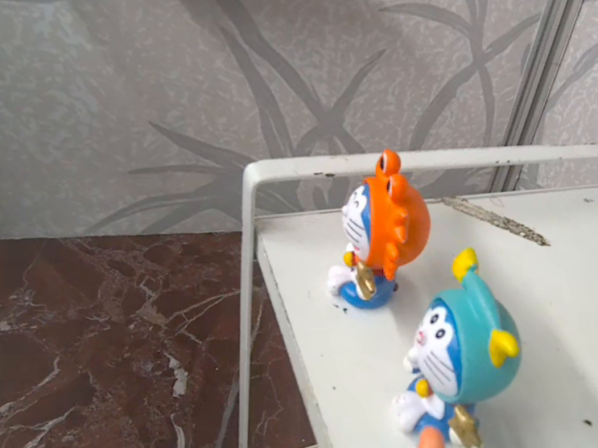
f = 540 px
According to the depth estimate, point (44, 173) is 75.0 cm from the camera.
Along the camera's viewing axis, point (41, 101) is 69.9 cm out.
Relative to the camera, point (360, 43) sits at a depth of 69.9 cm.
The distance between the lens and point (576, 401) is 16.1 cm.
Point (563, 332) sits 18.4 cm from the camera.
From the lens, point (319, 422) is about 15.5 cm away.
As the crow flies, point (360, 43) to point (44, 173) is 41.6 cm.
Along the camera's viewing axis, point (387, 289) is 18.5 cm out.
